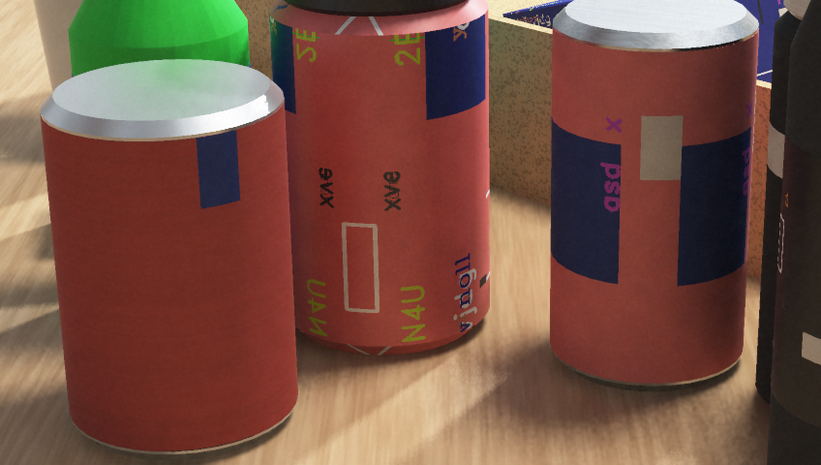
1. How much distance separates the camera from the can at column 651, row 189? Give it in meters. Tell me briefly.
Somewhere near 0.569 meters.
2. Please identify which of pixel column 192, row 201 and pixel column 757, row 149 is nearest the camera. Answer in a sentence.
The nearer one is pixel column 192, row 201.
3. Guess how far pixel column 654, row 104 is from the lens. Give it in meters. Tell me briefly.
0.558 meters from the camera.
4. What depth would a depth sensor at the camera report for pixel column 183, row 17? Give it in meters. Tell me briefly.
About 0.614 meters from the camera.
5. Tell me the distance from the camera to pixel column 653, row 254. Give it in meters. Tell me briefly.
Depth: 0.576 meters.
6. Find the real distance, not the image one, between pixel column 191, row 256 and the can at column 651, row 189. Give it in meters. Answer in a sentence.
The distance is about 0.146 meters.
